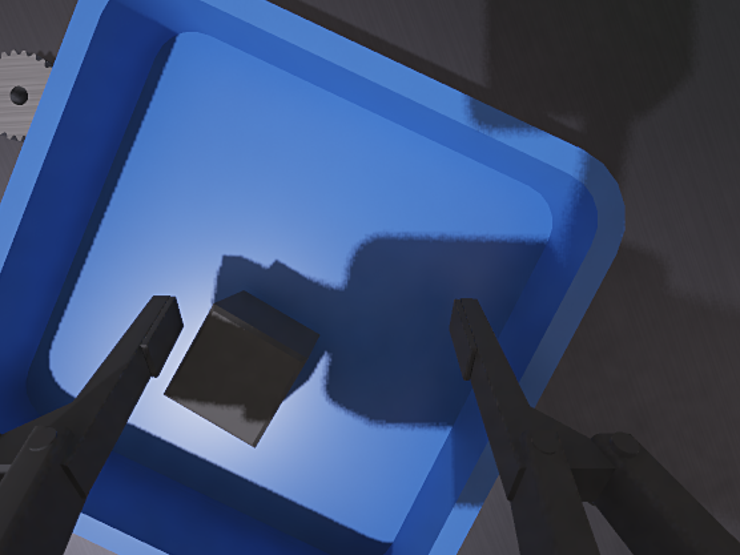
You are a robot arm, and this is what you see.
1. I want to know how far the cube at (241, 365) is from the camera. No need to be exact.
116 millimeters.
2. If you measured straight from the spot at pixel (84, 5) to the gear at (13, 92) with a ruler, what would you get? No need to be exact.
51 millimeters.
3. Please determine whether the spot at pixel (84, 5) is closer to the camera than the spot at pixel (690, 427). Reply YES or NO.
YES.
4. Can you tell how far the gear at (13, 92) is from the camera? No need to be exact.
134 millimeters.
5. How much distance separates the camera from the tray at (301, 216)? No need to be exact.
142 millimeters.
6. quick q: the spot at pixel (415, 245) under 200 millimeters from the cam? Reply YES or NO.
YES.
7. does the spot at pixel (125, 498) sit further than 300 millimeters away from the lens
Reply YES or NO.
NO.
